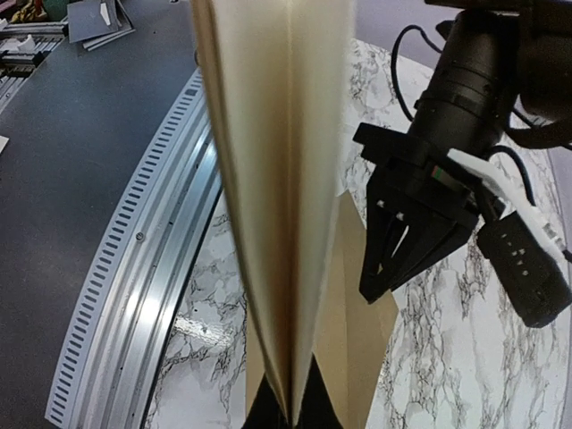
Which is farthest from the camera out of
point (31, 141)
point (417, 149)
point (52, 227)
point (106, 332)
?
point (31, 141)

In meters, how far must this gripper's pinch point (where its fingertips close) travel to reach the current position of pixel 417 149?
0.114

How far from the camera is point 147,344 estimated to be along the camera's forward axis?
0.317m

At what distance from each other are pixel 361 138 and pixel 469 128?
65 mm

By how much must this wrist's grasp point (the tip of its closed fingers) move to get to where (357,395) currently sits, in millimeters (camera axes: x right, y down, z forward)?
(55, 79, 96)

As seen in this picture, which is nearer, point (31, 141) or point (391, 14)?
point (31, 141)

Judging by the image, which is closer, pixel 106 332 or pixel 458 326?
pixel 106 332

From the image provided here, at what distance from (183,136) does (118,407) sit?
0.380 meters

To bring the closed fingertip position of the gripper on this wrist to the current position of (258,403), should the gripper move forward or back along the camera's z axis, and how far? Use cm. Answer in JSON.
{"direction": "back", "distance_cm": 2.7}

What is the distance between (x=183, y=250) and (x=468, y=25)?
36.7 cm

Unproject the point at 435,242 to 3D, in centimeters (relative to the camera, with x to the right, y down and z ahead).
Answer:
(8.9, 1.7, 16.0)

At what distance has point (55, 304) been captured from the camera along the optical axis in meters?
0.315

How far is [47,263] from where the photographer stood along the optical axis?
33.3cm

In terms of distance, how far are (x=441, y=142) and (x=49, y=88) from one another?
644 millimetres

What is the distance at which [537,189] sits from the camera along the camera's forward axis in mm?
515

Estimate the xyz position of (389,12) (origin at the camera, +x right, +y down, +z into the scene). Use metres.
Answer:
(0.248, -0.449, 0.564)

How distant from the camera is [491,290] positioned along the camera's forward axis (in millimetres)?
403

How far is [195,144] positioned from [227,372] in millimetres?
312

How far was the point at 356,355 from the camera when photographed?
0.658 feet

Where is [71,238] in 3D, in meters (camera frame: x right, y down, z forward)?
(-0.280, 0.034, 0.353)

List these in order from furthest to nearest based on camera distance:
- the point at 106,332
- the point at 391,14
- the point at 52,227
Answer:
the point at 391,14
the point at 52,227
the point at 106,332

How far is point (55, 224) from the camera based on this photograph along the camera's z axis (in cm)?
35.5

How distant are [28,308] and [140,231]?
0.655ft

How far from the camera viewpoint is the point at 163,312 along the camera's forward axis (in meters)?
0.336

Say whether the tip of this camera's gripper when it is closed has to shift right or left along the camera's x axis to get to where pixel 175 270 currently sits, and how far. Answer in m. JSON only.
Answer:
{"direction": "left", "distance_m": 0.127}

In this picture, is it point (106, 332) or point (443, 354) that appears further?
point (443, 354)

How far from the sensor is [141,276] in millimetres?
349
